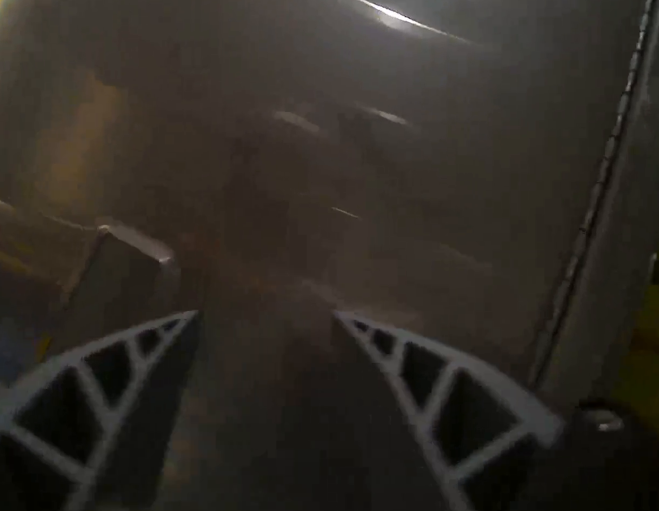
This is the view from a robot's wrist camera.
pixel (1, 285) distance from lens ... 7 in
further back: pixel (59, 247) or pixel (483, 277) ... pixel (59, 247)
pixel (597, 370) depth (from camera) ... 4 in
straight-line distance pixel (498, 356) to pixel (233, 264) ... 3 in
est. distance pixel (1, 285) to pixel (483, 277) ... 6 in
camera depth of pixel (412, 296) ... 6 in
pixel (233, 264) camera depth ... 6 in
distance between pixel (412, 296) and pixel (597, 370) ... 2 in
